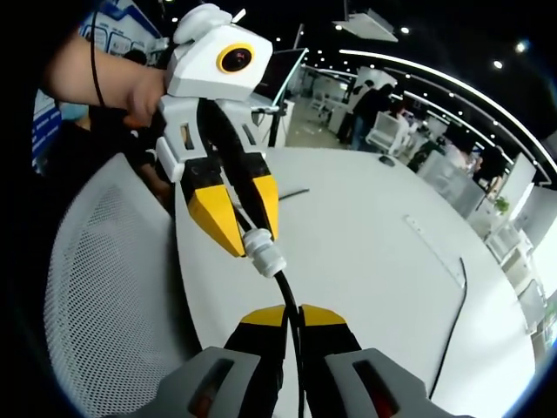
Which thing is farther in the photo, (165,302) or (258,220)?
(165,302)

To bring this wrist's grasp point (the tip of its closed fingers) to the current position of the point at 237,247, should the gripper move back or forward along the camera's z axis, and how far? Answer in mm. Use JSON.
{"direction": "back", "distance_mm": 21}

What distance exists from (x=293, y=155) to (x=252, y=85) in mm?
512

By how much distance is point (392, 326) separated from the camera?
0.23 m

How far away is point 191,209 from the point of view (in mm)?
103

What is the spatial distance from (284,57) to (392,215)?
2.139 feet

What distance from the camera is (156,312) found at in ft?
0.58

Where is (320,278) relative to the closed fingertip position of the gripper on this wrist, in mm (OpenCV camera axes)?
(53, 41, 165)

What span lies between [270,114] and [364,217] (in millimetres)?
440

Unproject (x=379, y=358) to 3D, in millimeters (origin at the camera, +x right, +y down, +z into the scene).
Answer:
(34, 51, 45)

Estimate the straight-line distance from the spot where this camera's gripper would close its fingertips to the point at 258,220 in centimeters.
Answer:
6.3

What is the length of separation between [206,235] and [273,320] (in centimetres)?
26.0

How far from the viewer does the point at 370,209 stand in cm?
47.8

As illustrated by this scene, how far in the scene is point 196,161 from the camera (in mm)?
101

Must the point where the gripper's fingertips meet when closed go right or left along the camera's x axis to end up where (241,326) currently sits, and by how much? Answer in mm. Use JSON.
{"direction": "left", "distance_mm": 25}

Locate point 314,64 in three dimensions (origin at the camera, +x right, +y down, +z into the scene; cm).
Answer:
(83.8, -450.4, 405.5)

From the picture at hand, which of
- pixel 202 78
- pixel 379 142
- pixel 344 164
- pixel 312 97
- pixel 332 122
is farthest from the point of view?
pixel 312 97

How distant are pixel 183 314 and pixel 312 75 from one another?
5.82 metres

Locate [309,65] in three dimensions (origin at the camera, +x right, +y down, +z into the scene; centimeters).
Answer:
(68.0, -446.3, 407.5)

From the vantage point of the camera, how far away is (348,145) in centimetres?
321.9

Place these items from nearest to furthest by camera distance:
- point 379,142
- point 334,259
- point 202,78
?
point 202,78 → point 334,259 → point 379,142

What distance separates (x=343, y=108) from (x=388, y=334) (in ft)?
13.93

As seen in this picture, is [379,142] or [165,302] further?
[379,142]

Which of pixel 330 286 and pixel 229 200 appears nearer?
pixel 229 200

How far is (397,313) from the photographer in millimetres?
253

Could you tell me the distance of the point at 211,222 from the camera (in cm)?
10.2

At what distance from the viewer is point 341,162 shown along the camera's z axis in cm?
68.5
